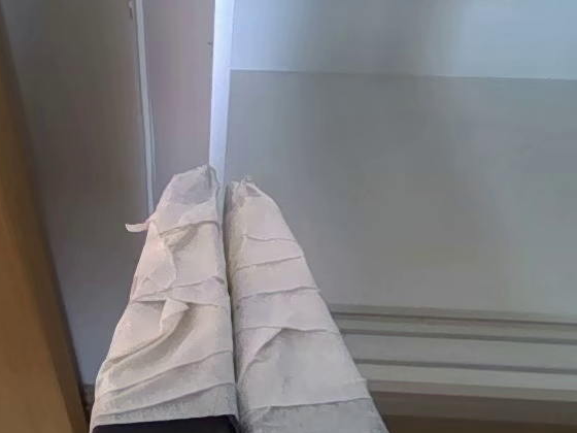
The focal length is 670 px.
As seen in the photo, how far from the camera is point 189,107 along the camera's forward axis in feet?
1.44

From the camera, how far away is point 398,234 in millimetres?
910

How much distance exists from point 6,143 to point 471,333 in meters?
0.70

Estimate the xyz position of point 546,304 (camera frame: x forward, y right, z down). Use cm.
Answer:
(84.4, 29.1, 10.3)

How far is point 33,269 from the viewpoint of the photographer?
1.220ft

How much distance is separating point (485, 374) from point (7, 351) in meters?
0.63

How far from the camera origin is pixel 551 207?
93.9cm

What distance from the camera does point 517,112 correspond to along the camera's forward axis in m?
1.00

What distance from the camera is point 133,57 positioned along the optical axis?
40.0 centimetres

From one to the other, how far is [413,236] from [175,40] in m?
0.57

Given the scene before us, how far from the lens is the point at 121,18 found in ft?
1.24

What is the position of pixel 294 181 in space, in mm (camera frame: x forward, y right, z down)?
(908, 3, -45)

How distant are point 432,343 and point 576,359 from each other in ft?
0.59

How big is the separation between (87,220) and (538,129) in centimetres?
68.7

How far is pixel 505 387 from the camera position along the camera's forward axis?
2.874ft

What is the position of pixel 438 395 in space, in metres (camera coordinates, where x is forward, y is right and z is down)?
(0.871, 0.178, 0.221)

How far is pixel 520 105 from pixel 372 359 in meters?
0.42

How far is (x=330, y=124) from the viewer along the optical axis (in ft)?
3.05
